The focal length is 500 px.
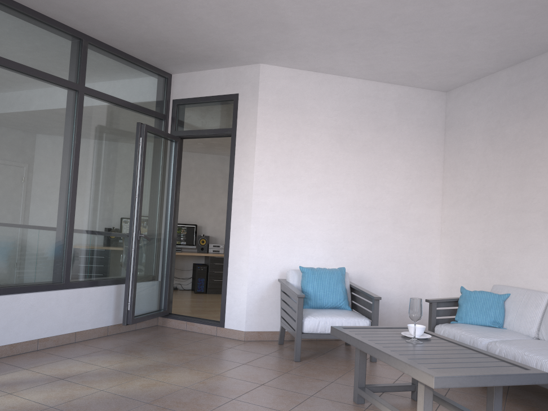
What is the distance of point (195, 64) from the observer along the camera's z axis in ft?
17.8

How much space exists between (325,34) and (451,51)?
1.23 meters

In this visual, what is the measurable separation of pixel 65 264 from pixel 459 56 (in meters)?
4.18

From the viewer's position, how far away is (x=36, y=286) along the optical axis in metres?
4.32

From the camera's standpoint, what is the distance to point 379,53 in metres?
4.79

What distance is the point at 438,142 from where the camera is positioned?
5.89m

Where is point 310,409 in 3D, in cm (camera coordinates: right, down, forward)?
(24, 133, 327)

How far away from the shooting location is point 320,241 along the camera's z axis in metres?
5.41

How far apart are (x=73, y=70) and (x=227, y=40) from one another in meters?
1.46

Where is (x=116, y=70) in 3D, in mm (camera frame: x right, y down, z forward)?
(-1612, -1378, 5100)

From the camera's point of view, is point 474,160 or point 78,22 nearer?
point 78,22

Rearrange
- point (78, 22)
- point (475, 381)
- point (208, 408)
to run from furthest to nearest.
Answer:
point (78, 22) → point (208, 408) → point (475, 381)

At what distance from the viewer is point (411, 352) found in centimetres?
301

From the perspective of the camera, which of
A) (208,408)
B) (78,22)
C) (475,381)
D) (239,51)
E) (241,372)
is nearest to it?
(475,381)

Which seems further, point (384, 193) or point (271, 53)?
point (384, 193)

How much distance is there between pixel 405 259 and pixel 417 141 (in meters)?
1.36

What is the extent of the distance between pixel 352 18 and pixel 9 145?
9.80 ft

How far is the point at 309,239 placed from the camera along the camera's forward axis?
5.38 m

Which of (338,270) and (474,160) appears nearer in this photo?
(338,270)

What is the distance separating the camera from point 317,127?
5.44 m

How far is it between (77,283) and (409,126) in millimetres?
3944

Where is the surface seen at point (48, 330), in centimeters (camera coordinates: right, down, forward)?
(-199, 110, 439)

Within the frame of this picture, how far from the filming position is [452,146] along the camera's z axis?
5.76m
